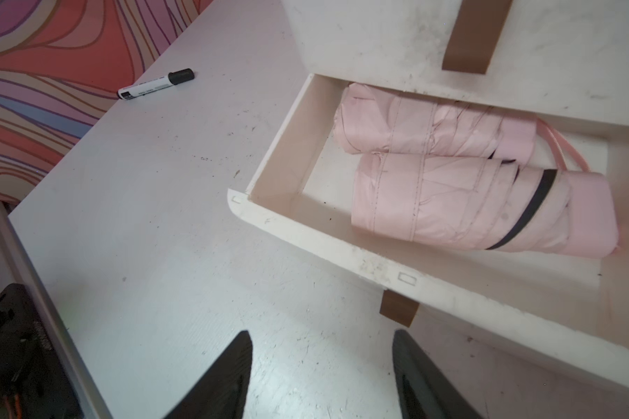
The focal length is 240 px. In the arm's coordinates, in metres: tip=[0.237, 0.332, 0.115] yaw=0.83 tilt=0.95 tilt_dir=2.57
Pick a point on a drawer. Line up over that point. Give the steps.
Drawer: at (581, 310)
Spot straight below the gripper: (355, 339)
Error right in the picture ≈ 0.157 m
Error up in the picture ≈ 0.018 m
Picture right, in the arm's axes = (cos(yaw), sin(yaw)) = (cos(0.83), sin(0.83)) = (0.675, 0.738)
Picture up, in the arm's axes = (-sin(yaw), cos(yaw)) = (-0.738, 0.675)
Move = error right × picture right + error up × picture up = 0.157 × (0.675, 0.738) + 0.018 × (-0.738, 0.675) = (0.093, 0.128) m
New position = tip + move = (0.237, 0.332) + (0.093, 0.128) = (0.330, 0.460) m
Length of the move = √(0.093² + 0.128²) = 0.158 m
Lined up before the move (within 0.02 m)? 0.158 ≥ 0.02, so no
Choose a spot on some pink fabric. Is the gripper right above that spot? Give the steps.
Pink fabric: at (385, 121)
Spot straight below the gripper: (355, 339)
Error right in the picture ≈ 0.040 m
Error up in the picture ≈ 0.149 m
Picture right, in the arm's axes = (cos(yaw), sin(yaw)) = (cos(0.83), sin(0.83)) = (0.675, 0.738)
Picture up, in the arm's axes = (-sin(yaw), cos(yaw)) = (-0.738, 0.675)
Move = error right × picture right + error up × picture up = 0.040 × (0.675, 0.738) + 0.149 × (-0.738, 0.675) = (-0.083, 0.130) m
New position = tip + move = (0.237, 0.332) + (-0.083, 0.130) = (0.154, 0.462) m
Length of the move = √((-0.083)² + 0.130²) = 0.154 m
Lined up (within 0.02 m)? 0.154 ≥ 0.02, so no
